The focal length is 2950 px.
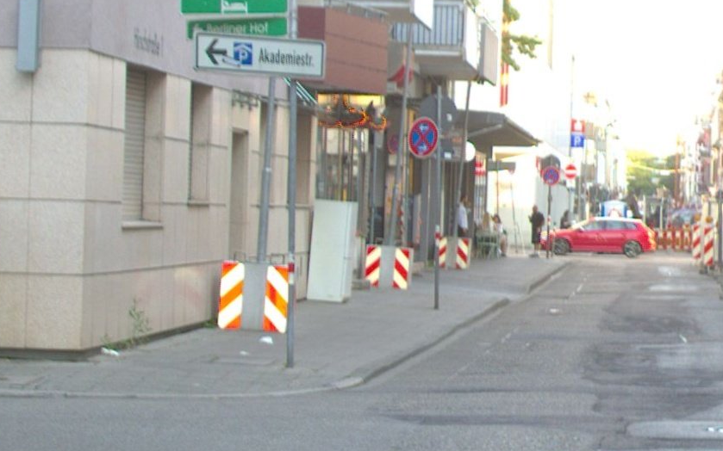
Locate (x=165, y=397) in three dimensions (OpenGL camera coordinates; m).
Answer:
(-1.69, -1.48, -25.70)

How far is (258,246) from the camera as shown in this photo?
37073 millimetres

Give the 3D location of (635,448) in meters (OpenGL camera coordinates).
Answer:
(1.92, -1.56, -20.63)

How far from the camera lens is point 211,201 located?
111ft

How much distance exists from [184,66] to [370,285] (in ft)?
45.1

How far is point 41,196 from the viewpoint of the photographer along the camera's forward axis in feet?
87.4

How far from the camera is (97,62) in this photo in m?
26.6

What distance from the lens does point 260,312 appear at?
34300 millimetres

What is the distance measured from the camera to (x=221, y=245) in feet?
108

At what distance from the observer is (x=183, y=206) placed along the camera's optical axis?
101 feet

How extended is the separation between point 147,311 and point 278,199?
9170mm

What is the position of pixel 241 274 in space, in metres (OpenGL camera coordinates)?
(-1.40, -0.56, -34.53)

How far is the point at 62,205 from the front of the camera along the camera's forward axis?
87.3 feet

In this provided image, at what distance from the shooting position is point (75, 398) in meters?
25.4
